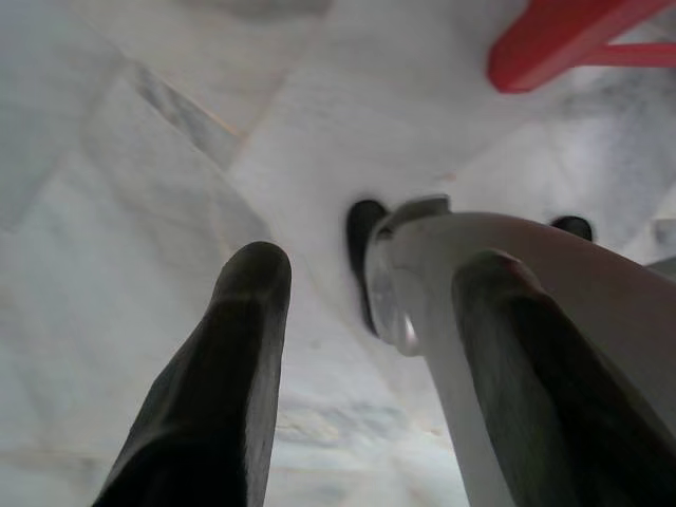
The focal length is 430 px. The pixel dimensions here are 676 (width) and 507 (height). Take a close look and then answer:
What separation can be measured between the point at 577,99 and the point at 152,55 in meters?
0.58

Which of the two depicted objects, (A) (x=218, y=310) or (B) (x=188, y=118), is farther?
(B) (x=188, y=118)

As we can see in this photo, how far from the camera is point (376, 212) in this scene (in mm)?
600

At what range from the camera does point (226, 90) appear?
0.59 m

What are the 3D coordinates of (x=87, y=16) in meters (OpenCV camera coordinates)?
(-0.340, -0.314, 0.580)

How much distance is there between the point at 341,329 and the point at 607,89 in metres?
0.49

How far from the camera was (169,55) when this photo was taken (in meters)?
0.58

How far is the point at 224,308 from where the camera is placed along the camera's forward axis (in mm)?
72

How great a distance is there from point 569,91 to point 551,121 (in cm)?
4.6

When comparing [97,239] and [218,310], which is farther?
[97,239]

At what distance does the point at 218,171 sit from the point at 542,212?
46.2 centimetres

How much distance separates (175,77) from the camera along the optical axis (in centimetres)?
58.9

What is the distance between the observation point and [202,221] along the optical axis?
24.42 inches

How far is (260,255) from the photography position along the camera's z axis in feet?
0.31

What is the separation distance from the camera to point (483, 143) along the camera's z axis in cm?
59.1

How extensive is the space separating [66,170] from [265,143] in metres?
0.29

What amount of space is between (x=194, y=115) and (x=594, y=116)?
21.65 inches

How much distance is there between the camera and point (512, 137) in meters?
0.59

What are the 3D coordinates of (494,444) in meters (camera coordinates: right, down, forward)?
(0.030, 0.038, 0.082)

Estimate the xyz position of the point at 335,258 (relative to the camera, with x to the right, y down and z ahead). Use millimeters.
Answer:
(-6, 13, 619)
